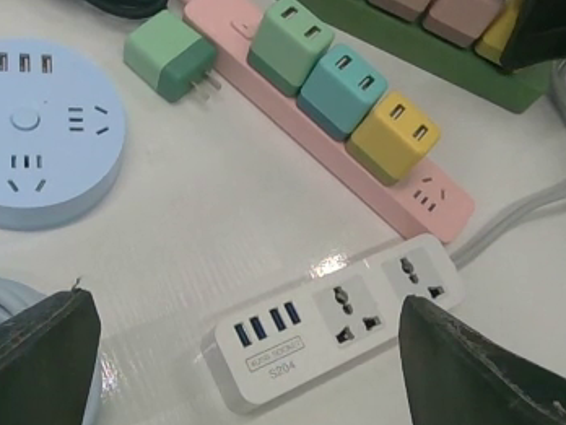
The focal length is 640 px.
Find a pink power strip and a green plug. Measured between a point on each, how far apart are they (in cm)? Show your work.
Pink power strip: at (426, 202), depth ≈ 40.6 cm
Green plug: at (169, 56), depth ≈ 39.2 cm
Gap across the image ≈ 18.5 cm
Depth gap = 40.6 - 39.2 = 1.4 cm
Straight-line distance = √(gap across the image² + depth gap²) = √(18.5² + 1.4²) = 18.6 cm
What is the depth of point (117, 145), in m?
0.356
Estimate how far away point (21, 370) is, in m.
0.104
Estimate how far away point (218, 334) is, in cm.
33.1
